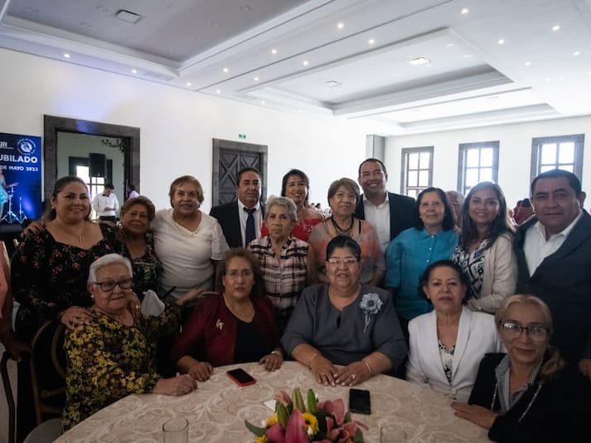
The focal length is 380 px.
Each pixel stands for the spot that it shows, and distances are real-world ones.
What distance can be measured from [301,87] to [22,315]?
29.0 ft

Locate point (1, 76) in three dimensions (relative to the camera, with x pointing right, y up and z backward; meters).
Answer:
(-5.16, 2.53, -6.60)

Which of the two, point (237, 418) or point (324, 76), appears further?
point (324, 76)

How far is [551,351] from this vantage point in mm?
1638

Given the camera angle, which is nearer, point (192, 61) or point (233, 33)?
point (233, 33)

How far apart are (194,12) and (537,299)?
5738 mm

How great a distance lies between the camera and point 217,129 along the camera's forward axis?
386 inches

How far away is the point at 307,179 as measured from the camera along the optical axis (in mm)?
3656

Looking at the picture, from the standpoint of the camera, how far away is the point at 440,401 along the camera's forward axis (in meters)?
1.53

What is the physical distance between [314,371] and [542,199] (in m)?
1.61

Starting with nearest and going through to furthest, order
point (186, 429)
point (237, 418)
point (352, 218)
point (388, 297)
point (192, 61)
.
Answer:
1. point (186, 429)
2. point (237, 418)
3. point (388, 297)
4. point (352, 218)
5. point (192, 61)

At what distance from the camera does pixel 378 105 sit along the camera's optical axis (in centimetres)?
1056

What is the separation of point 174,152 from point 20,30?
3.67m

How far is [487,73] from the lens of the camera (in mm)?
8348

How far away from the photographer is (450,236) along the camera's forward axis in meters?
2.71

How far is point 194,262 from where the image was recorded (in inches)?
112

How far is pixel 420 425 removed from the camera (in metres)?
1.36

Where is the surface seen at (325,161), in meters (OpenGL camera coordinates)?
(0.99, 2.00, -12.69)

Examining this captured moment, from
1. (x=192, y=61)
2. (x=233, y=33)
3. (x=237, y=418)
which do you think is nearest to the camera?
(x=237, y=418)

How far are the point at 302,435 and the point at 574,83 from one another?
1010 centimetres

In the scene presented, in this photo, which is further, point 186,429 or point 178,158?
point 178,158

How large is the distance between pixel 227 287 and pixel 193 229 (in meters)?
0.90

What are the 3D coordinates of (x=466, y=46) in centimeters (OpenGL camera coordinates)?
(289, 295, -644)
